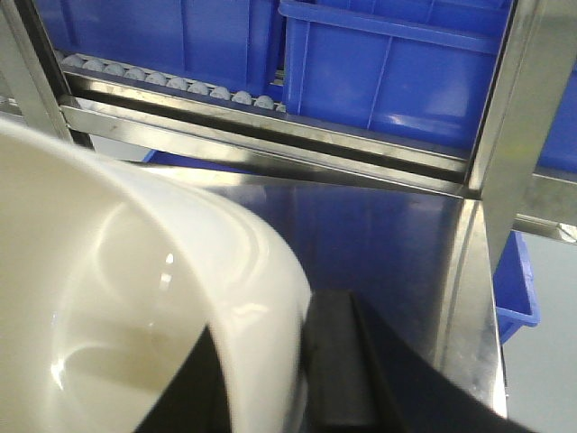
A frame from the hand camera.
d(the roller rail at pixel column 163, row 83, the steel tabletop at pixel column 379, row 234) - 0.413 metres
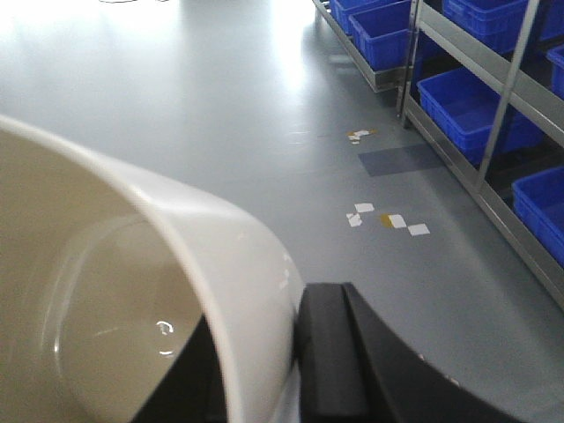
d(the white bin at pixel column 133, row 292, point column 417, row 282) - 1.286 metres
